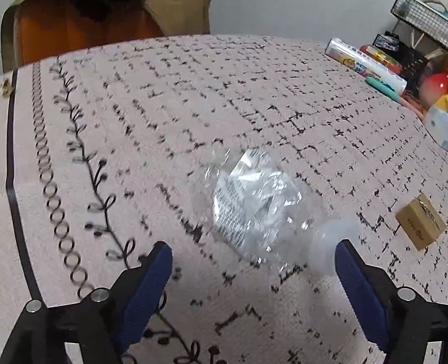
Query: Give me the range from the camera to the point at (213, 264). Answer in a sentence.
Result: The depth is 14.5 cm.
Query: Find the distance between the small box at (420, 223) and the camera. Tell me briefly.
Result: Close to 17.9 cm.
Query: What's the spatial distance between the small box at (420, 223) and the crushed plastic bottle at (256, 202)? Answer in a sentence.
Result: I'd say 15.8 cm.
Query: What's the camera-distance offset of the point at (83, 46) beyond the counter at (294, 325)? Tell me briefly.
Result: About 39.6 cm further away.
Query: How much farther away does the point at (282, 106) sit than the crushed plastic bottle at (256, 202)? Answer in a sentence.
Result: The point at (282, 106) is 10.7 cm farther back.
